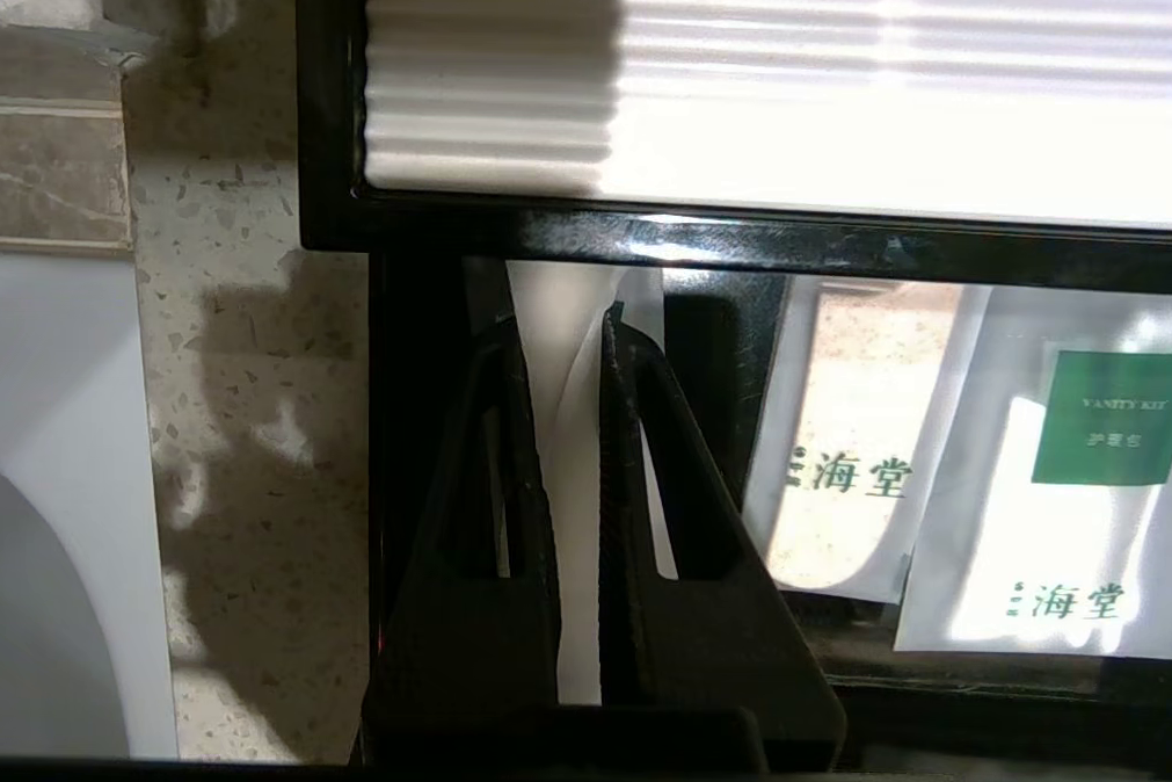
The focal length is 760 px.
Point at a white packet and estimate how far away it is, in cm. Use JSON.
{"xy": [876, 337], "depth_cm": 14.7}
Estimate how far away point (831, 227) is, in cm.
11.2
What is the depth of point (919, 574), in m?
0.16
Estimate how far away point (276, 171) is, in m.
0.16
